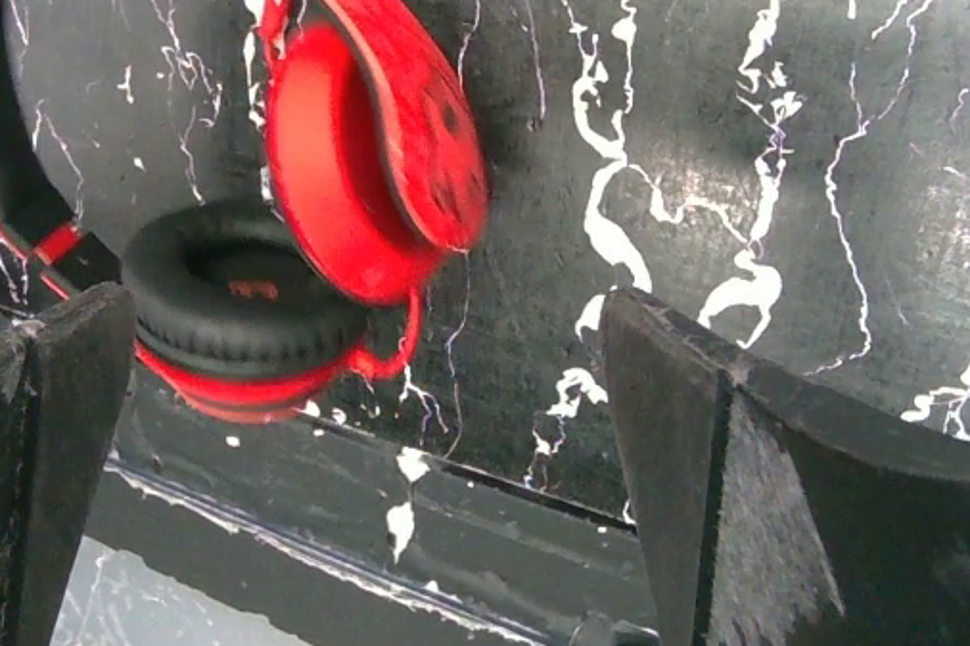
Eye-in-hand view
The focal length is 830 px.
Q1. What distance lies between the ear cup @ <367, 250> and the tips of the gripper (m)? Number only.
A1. 0.085

